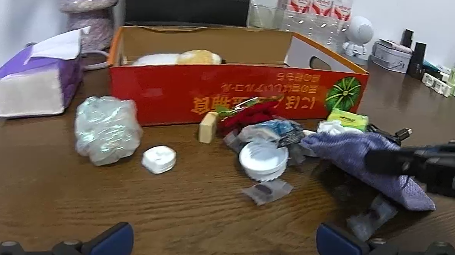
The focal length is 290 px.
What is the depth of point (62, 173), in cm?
23.1
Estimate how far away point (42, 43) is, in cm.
30.4
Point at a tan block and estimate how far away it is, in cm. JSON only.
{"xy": [208, 127], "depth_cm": 28.3}
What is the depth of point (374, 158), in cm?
19.0
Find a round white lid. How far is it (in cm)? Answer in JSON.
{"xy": [263, 160], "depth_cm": 24.6}
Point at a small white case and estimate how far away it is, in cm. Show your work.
Position in the image: (159, 159)
Edges: (142, 165), (176, 154)
Apparent size = √((176 − 142)² + (165 − 154)²) = 36 px
Real size ≈ 3.2 cm
Depth = focal length × real size ÷ apparent size = 290 × 3.2 ÷ 36 = 25.8 cm
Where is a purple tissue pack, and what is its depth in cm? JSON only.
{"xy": [34, 80], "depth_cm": 27.7}
